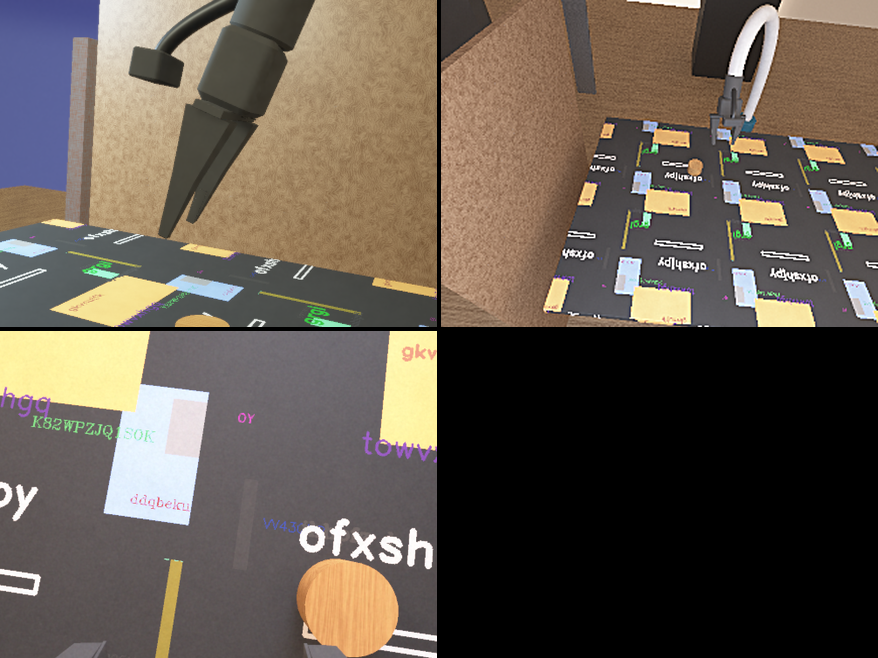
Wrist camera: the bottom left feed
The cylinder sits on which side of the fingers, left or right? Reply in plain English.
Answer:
I'm going with right.
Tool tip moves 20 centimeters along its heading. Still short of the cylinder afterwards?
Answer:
Nope.
